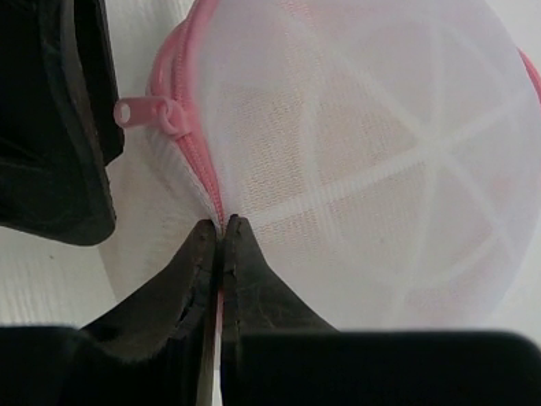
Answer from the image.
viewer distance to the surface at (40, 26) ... 85 mm
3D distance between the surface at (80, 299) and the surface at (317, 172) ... 168 mm
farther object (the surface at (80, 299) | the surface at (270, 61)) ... the surface at (80, 299)
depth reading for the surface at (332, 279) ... 161 mm
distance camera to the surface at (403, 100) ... 168 mm
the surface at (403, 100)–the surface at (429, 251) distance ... 48 mm
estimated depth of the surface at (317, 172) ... 157 mm
